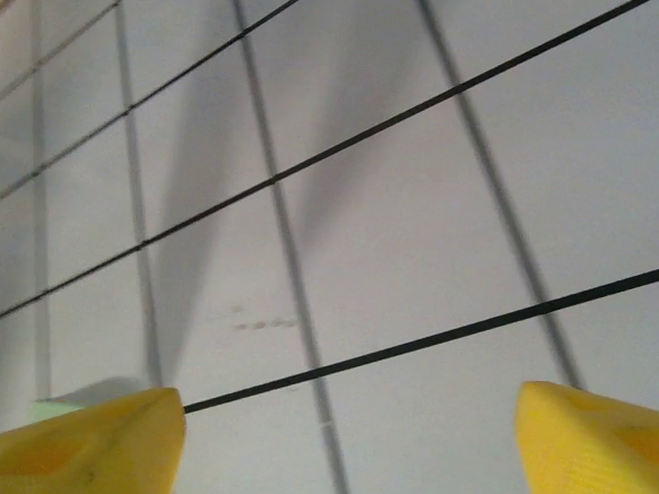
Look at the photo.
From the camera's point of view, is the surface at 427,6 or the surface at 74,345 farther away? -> That's the surface at 74,345.
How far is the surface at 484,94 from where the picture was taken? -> It's roughly 18.9 centimeters from the lens.
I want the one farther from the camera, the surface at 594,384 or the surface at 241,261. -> Probably the surface at 241,261.
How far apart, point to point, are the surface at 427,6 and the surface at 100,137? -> Estimated: 23.5 centimeters.
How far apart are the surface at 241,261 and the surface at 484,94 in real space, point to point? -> Estimated: 14.1 centimeters.
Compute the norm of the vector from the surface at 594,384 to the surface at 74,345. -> Close to 28.7 centimeters.
